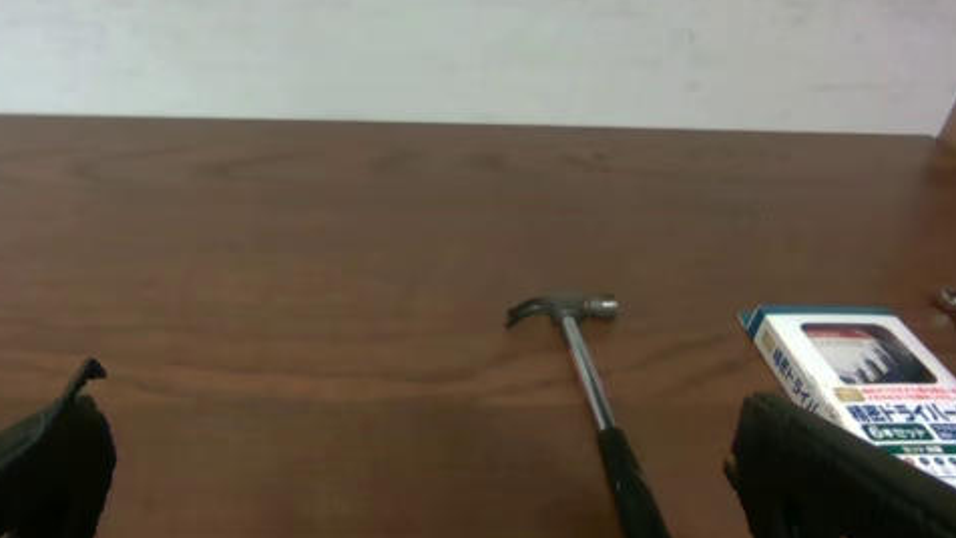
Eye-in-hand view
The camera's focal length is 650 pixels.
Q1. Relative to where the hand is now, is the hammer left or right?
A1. Right

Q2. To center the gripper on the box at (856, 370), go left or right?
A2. Right

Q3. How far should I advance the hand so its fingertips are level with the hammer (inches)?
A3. 10 in

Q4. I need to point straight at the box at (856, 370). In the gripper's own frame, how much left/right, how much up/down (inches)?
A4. Right by 9 in and down by 5 in

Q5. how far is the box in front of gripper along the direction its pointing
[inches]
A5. 7 in

